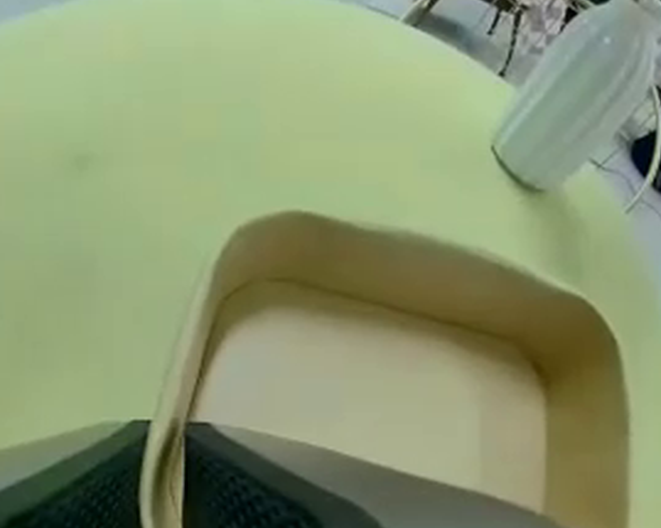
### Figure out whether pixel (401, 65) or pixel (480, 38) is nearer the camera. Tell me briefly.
Of pixel (401, 65) and pixel (480, 38), the one nearer the lens is pixel (401, 65).

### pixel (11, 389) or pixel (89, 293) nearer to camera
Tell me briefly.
Between pixel (11, 389) and pixel (89, 293), the one more in the foreground is pixel (11, 389).

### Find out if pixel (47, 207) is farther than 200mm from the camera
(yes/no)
No.

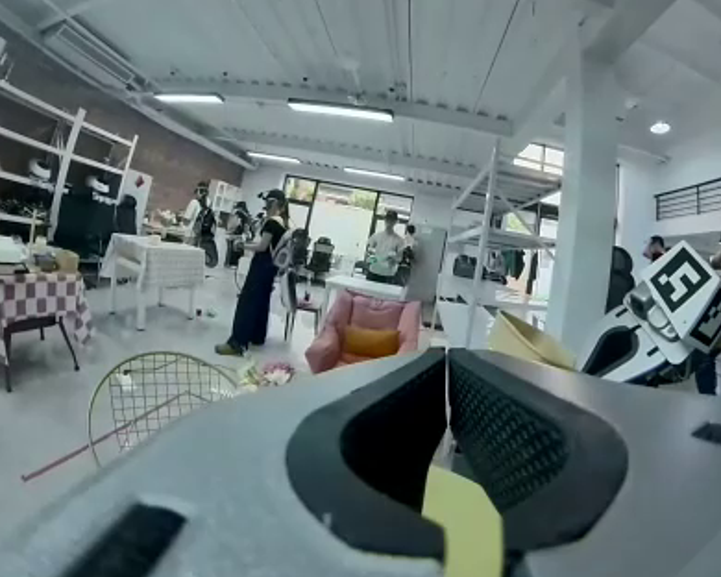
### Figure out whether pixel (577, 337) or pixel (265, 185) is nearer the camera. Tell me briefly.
Of pixel (577, 337) and pixel (265, 185), the one nearer the lens is pixel (577, 337).

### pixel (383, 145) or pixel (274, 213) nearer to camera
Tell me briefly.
Between pixel (383, 145) and pixel (274, 213), the one more in the foreground is pixel (274, 213).

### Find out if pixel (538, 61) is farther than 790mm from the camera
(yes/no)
Yes.

